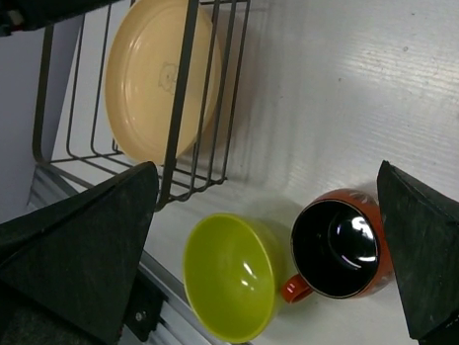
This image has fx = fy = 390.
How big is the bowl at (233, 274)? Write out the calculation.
Real size ≈ 11.1 cm
Edge pixels: (226, 341), (246, 216)
Size in the image = √((246 - 226)² + (341 - 216)²) = 127 px
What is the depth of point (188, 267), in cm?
37.5
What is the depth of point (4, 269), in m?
0.067
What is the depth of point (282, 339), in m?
0.373
